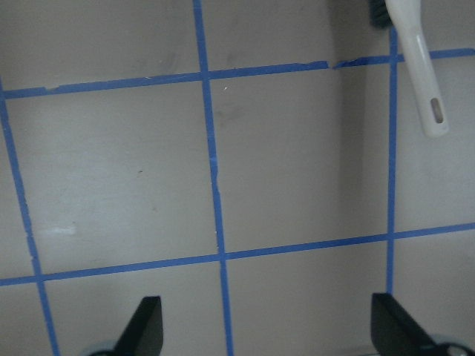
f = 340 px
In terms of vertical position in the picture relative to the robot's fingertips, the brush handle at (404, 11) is further up.
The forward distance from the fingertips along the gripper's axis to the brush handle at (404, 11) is 22.8 cm.
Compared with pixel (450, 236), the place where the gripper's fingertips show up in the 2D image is lower.
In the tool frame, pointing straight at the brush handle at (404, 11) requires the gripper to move up.
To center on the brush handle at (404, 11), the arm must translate right.
